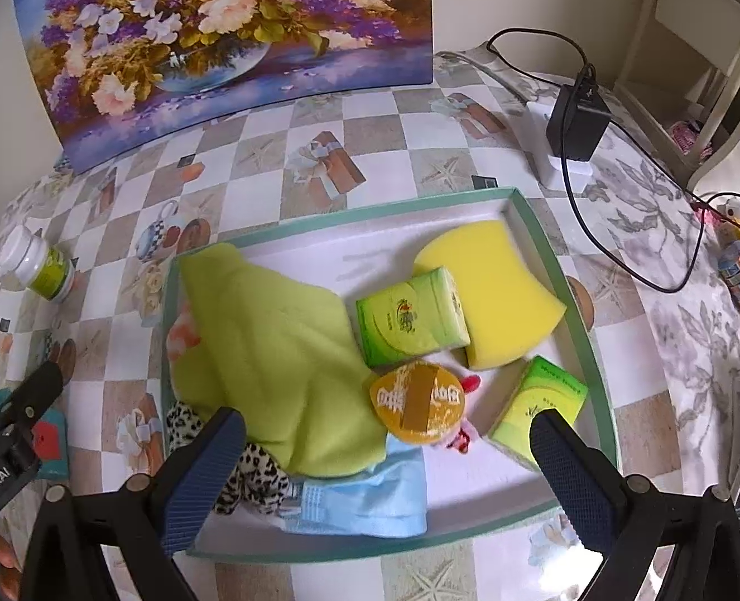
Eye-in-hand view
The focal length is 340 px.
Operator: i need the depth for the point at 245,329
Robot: Roughly 18.3 cm
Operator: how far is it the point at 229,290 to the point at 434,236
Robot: Roughly 16.1 cm
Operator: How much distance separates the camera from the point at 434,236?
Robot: Roughly 26.6 cm
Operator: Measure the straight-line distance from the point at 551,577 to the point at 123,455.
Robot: Roughly 34.7 cm
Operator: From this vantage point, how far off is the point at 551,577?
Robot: Roughly 15.4 cm
